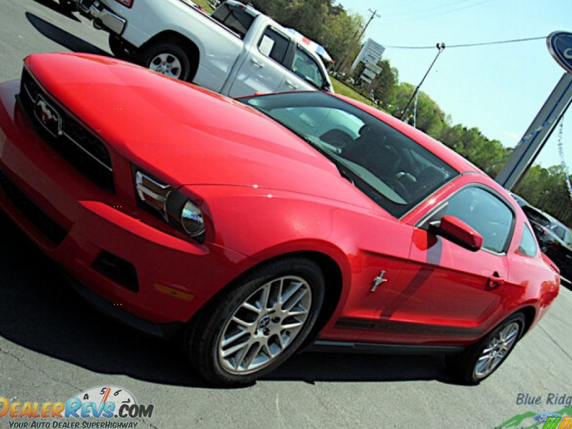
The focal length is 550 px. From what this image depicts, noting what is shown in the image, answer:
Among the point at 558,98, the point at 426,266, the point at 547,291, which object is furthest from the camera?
the point at 558,98

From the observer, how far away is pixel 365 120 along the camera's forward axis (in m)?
4.11

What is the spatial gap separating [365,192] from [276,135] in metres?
0.64

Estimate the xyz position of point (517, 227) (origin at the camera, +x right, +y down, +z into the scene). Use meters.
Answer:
(1.88, 0.11, 4.43)

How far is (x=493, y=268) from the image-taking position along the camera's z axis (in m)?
3.88

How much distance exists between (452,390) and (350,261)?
7.06 feet

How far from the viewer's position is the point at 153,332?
7.98 ft

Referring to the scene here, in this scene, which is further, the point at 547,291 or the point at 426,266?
the point at 547,291

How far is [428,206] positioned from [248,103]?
1632mm

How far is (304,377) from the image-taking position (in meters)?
3.30

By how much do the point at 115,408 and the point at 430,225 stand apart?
2.04 metres

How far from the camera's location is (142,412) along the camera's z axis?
2389mm

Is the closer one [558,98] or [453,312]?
[453,312]

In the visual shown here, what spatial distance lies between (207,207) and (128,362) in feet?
2.96

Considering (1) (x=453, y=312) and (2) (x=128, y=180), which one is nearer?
(2) (x=128, y=180)

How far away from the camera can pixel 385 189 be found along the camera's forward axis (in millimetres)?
3404

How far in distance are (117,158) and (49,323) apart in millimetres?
892

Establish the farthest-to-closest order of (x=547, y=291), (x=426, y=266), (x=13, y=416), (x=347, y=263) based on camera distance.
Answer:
(x=547, y=291) > (x=426, y=266) > (x=347, y=263) > (x=13, y=416)

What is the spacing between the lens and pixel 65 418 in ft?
7.13

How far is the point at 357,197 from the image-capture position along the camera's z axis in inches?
120

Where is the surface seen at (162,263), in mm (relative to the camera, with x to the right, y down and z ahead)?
(-513, 202, 2298)

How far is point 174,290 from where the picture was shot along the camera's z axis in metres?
2.35

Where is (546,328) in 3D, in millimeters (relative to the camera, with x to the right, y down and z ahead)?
(3884, 1694, 8111)
